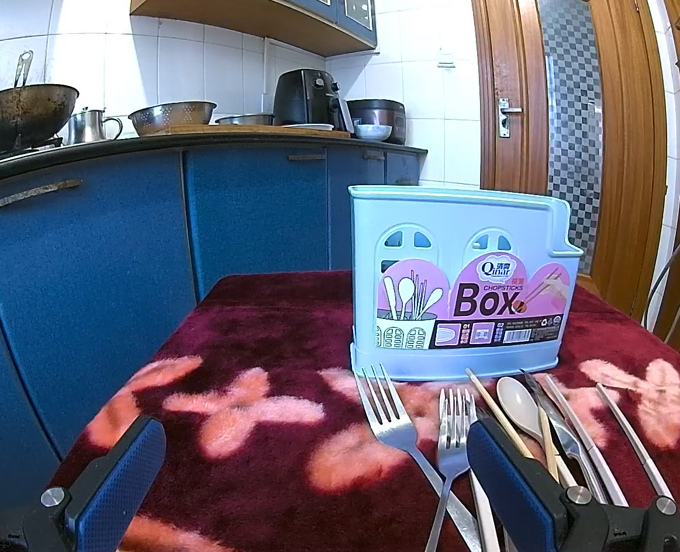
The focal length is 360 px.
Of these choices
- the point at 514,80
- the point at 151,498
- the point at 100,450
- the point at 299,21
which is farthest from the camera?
the point at 514,80

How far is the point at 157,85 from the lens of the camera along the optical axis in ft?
3.171

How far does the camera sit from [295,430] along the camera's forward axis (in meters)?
0.201

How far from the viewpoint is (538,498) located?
61 mm

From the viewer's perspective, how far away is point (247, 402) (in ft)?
0.752

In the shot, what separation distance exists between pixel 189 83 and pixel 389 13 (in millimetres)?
1071

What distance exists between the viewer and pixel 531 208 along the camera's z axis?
22.7 cm

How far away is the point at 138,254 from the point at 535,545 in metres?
0.633

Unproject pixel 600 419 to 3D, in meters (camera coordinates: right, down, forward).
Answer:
(0.190, 0.095, 0.193)

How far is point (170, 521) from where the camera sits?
0.126m

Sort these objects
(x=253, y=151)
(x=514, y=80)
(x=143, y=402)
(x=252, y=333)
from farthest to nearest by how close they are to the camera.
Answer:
1. (x=514, y=80)
2. (x=253, y=151)
3. (x=252, y=333)
4. (x=143, y=402)

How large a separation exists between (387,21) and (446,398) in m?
1.857

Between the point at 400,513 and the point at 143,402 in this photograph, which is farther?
the point at 143,402

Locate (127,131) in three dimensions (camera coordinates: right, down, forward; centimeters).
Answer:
(-59.5, -43.3, 84.1)

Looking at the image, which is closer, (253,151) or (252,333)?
(252,333)

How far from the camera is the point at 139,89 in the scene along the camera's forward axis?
0.913m

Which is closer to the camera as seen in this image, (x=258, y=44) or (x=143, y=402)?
(x=143, y=402)

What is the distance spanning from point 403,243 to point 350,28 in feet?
4.959

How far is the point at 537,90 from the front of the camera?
1241 mm

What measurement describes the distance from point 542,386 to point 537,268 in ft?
0.303

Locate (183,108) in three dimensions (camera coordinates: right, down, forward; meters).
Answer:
(-0.342, -0.389, 0.698)

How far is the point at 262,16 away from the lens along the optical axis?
1065 millimetres

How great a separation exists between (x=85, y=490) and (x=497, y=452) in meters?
0.107
